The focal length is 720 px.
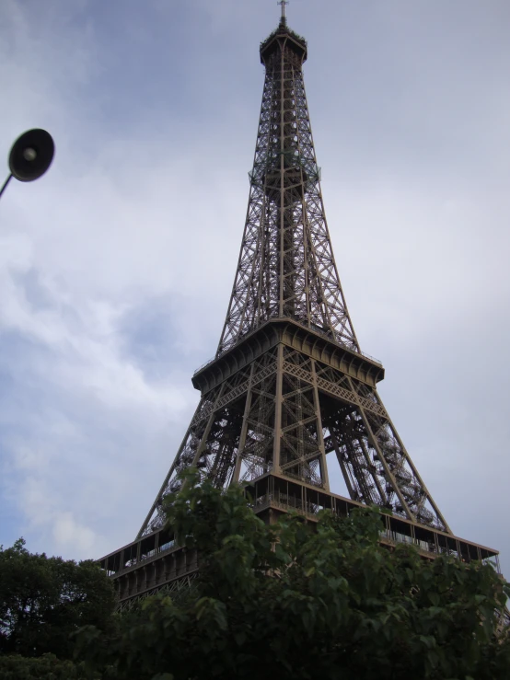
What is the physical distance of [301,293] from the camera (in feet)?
194

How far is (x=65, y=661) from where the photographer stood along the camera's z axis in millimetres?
31375

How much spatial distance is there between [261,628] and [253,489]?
1107 inches

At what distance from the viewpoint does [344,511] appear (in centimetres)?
4319

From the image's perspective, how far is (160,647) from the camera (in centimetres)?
1227

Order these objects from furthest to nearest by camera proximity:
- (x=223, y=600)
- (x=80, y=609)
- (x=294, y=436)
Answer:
(x=294, y=436), (x=80, y=609), (x=223, y=600)

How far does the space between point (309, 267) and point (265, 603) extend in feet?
163

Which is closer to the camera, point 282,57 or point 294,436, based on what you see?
point 294,436

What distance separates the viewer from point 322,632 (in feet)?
42.7

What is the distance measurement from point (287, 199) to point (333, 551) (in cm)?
5662

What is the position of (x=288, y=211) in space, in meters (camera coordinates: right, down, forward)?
(3.12, -11.97, 66.69)

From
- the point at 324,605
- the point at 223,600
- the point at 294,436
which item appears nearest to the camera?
the point at 324,605

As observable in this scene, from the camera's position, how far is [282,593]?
13281 millimetres

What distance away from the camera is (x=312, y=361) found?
52531 mm

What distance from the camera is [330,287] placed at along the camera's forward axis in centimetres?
6150

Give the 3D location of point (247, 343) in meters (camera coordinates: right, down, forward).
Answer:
(-0.59, 0.28, 54.34)

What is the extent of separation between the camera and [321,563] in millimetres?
12977

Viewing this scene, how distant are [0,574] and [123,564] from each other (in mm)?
14437

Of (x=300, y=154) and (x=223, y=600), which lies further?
(x=300, y=154)

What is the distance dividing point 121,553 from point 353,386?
68.8ft

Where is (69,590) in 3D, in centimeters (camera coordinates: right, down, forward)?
(-989, 1335, 3828)

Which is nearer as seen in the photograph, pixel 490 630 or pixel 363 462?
pixel 490 630

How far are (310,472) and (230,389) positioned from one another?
12833mm
